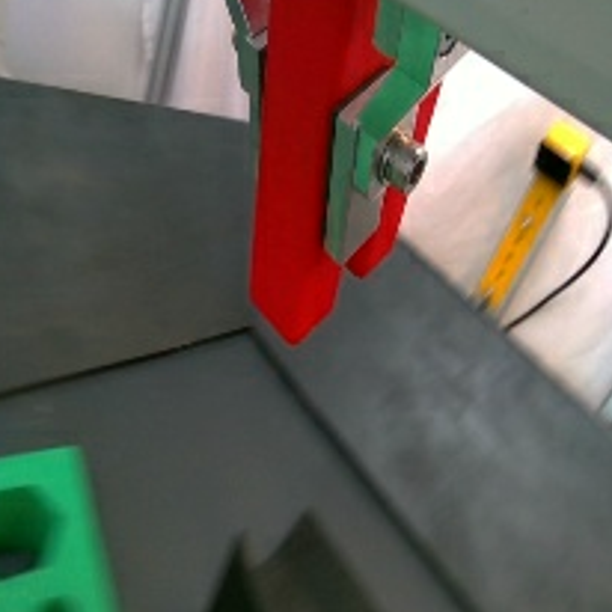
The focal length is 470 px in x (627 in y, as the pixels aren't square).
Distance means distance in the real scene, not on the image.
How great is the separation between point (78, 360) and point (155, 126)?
212 mm

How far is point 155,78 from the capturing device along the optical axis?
3.262 ft

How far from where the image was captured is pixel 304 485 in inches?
18.72

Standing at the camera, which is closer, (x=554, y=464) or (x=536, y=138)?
(x=554, y=464)

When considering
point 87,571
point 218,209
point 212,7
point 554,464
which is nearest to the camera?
point 87,571

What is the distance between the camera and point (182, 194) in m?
0.530

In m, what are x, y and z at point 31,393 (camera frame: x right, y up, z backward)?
(-0.244, -0.058, -0.400)

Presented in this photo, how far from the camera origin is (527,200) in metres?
0.571

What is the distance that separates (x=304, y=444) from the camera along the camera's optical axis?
517mm

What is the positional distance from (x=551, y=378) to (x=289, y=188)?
49.3 cm

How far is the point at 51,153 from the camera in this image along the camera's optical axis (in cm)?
42.0

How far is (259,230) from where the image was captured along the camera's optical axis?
0.444 feet

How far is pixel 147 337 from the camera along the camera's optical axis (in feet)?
1.599

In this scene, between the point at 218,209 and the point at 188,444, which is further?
the point at 218,209

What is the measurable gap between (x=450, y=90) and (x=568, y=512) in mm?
432

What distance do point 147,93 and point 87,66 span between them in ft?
0.449

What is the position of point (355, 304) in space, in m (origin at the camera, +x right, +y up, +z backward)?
(0.061, 0.002, -0.588)

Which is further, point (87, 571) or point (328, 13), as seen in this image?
point (87, 571)

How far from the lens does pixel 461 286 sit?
2.173 feet

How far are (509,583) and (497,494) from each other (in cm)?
6.3

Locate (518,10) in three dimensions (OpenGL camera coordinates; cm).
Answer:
(2.9, 3.0, -6.4)

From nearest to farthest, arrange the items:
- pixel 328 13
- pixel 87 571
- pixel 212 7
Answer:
pixel 328 13, pixel 87 571, pixel 212 7

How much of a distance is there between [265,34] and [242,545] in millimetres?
265
